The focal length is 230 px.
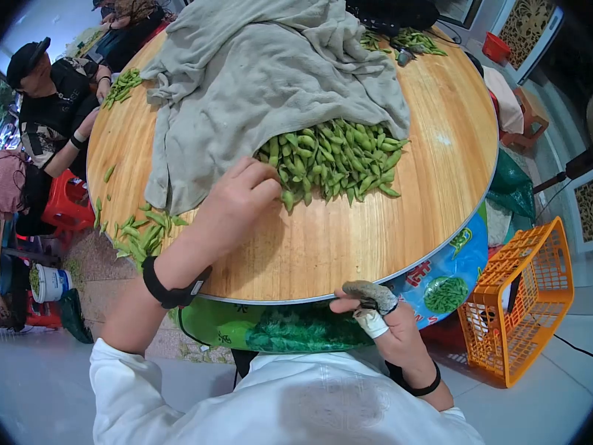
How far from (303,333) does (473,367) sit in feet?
1.918

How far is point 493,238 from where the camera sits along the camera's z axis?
58.8 centimetres

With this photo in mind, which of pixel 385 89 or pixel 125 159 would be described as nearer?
pixel 385 89

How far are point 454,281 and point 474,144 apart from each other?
28.0cm

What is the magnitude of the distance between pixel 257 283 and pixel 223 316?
139mm

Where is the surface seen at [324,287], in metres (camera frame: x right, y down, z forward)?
(0.038, 0.089, 0.300)

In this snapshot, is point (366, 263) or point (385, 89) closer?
point (366, 263)

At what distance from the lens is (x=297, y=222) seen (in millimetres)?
323

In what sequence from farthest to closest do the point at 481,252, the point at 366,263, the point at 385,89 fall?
the point at 481,252, the point at 385,89, the point at 366,263

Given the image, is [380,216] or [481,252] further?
[481,252]

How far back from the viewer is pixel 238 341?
0.336 m

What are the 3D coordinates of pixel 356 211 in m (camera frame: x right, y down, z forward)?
(0.087, -0.016, 0.321)

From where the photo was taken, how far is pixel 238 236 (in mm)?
230

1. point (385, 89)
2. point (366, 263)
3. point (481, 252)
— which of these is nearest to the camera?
point (366, 263)

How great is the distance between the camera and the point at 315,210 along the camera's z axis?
1.068 feet

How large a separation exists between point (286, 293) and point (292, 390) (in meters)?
0.133

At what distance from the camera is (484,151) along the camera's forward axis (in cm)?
32.4

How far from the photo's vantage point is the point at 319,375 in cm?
24.8

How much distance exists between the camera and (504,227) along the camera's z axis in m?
0.588

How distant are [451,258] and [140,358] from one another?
56.9 cm

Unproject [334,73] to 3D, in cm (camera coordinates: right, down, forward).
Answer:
(6.2, -23.8, 30.4)

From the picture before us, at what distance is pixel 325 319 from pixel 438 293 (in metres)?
0.238

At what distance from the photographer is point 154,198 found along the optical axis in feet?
1.116
